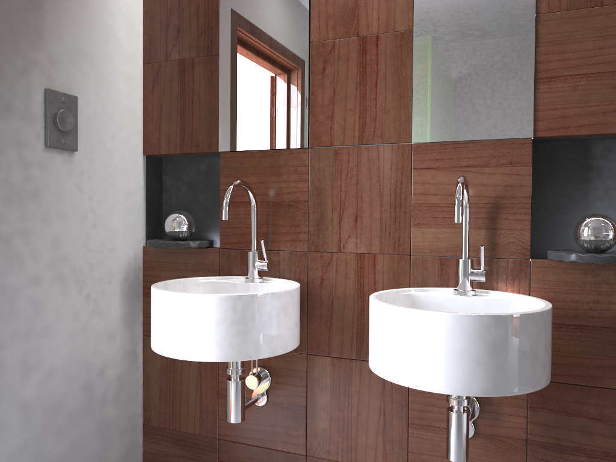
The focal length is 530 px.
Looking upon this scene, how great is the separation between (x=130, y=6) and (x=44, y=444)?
1.40 metres

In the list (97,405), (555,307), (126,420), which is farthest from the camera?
(126,420)

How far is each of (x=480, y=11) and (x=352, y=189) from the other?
59 cm

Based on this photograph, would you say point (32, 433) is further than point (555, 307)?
Yes

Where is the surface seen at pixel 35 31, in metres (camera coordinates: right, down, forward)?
(-0.74, -0.54, 1.46)

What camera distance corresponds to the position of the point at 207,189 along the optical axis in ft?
6.26

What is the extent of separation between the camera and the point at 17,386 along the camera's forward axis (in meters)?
1.42

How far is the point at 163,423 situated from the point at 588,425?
4.36 ft

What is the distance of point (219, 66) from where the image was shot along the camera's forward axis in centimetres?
174

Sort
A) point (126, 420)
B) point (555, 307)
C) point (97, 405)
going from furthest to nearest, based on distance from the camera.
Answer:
point (126, 420), point (97, 405), point (555, 307)

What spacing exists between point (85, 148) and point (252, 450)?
1090 millimetres

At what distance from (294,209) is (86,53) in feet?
2.60

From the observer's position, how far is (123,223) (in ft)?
5.87

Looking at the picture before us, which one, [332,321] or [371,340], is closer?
[371,340]

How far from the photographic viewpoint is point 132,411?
1.84m

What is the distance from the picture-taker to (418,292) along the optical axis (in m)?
1.45

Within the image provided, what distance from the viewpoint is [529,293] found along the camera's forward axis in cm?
140

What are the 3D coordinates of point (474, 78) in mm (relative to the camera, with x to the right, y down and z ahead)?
(451, -412, 1440)

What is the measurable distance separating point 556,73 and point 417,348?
31.9 inches

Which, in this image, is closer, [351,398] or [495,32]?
[495,32]

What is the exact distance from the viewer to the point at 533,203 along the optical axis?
59.2 inches

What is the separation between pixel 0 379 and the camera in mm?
1378

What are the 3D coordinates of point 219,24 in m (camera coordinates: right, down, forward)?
(-0.29, -0.67, 1.74)
